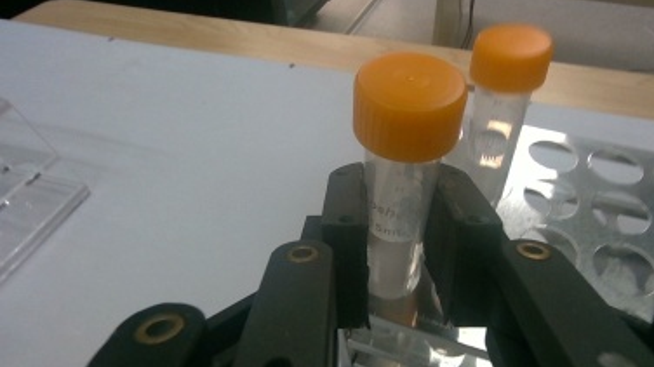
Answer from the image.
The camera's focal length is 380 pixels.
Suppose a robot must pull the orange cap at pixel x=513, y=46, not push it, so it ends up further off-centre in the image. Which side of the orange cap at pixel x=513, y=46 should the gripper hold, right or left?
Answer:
right
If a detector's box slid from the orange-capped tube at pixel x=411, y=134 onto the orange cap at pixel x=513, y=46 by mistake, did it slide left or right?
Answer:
right
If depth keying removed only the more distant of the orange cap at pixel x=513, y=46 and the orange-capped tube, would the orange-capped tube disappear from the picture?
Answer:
no
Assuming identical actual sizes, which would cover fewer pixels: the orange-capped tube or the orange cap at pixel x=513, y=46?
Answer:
the orange cap
